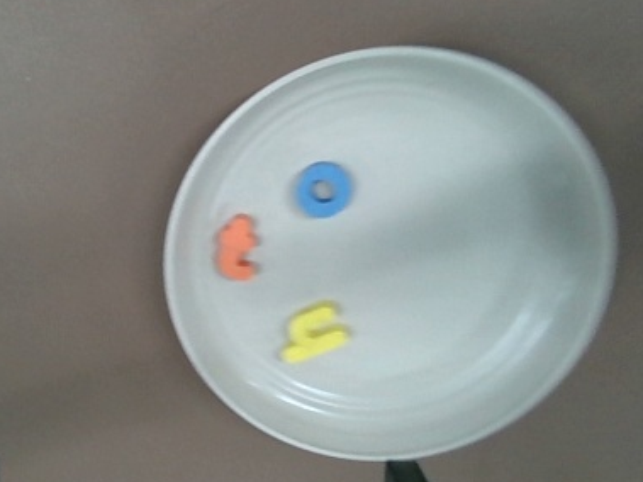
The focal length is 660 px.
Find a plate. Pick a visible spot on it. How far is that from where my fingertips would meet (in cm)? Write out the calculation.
Where the fingertips would meet: pixel (196, 474), depth ≈ 16.4 cm
Plate: pixel (489, 250), depth ≈ 30.9 cm
Forward = object depth − fingertip depth = 30.9 − 16.4 = 14.5 cm
Right of the fingertips ≈ 12.9 cm
Down from the fingertips ≈ -5.3 cm
Total distance = √(forward² + right² + down²) = √(14.5² + 12.9² + (-5.3)²) = 20.1 cm
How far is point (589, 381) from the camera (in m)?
0.33
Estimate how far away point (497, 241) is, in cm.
30.7
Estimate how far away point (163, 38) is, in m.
0.29
